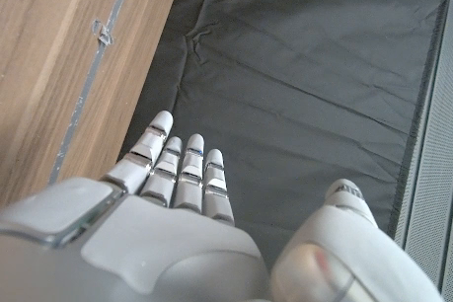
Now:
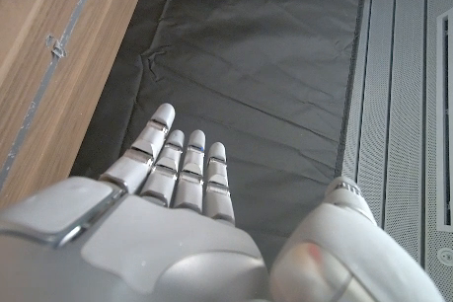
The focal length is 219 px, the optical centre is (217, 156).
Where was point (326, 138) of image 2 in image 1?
[393, 129]
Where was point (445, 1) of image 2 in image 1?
out of view
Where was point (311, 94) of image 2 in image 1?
[378, 75]
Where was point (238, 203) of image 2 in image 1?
[283, 201]
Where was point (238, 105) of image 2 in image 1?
[289, 90]
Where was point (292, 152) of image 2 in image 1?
[350, 145]
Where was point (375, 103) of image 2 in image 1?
[452, 83]
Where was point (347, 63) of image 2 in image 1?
[429, 36]
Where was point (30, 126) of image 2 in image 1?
[78, 122]
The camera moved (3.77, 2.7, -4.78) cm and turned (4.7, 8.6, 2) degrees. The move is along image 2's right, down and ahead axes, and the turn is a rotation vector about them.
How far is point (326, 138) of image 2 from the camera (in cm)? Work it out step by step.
In image 1: (393, 129)
Lens distortion: small
Without the rotation = (393, 129) rotated by (-4.7, -8.6, -2) degrees = (343, 144)
Disparity in x = 343 - 326 = 17 px
Pixels from centre = 343 - 217 = 126 px
Depth = (focal length * move right - pixels from centre * move ahead) / disparity = (219 * 3.77 - 126 * (-4.78)) / 17 = (825.63 - (-602.28)) / 17 = 1427.91 / 17 = 84.0 cm
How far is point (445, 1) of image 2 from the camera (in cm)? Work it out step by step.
In image 1: out of view, so can't triangulate
Depth by eye ≈ 135.8 cm
